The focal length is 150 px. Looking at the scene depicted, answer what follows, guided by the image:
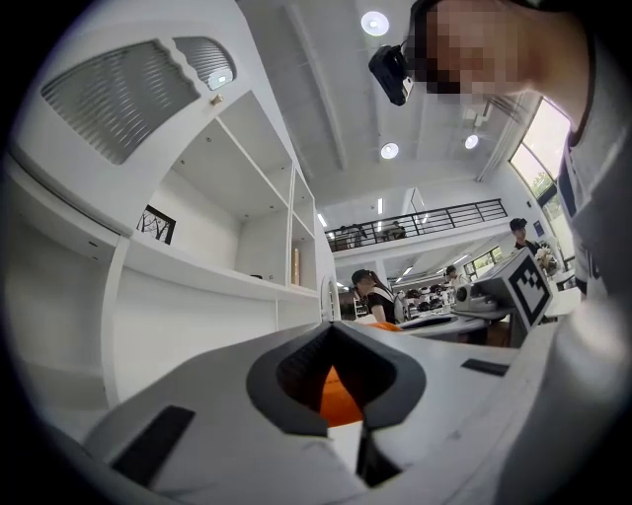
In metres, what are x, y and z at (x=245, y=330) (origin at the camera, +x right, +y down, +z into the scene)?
(-0.308, 0.323, 0.530)

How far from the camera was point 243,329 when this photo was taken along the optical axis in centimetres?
52.1

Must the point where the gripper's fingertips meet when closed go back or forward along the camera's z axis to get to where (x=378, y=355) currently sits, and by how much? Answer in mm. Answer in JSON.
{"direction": "back", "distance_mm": 52}

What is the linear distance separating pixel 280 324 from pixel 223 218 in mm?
573

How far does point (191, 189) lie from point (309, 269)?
63.2 cm

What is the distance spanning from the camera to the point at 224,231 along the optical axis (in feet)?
1.72

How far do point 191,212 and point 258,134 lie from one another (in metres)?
0.45

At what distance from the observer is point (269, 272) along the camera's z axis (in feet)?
1.55

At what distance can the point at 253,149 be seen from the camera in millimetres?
594

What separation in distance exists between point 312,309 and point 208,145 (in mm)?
749

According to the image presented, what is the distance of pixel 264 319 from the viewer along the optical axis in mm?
658

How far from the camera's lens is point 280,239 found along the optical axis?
505mm

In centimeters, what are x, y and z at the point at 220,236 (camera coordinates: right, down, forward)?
(-38.0, -6.2, 50.4)

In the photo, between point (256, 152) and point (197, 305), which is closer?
point (197, 305)

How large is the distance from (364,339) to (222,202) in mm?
652

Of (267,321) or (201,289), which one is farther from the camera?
(267,321)

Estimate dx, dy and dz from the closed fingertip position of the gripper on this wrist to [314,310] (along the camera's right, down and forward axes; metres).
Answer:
(-0.037, 0.231, 0.591)

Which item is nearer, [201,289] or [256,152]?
[201,289]

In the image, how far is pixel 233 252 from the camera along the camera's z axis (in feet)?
1.83

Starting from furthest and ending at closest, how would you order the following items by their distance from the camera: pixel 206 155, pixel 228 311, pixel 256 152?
1. pixel 256 152
2. pixel 228 311
3. pixel 206 155

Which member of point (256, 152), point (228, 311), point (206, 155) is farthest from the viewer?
point (256, 152)

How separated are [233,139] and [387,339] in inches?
19.27

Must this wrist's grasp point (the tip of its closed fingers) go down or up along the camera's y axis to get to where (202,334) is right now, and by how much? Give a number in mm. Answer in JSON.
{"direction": "down", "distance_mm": 203}

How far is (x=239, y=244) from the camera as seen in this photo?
55.2cm

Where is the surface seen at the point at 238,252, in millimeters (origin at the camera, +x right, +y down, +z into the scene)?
(-321, -2, 539)

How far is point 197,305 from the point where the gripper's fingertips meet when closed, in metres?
0.48

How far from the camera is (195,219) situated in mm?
401
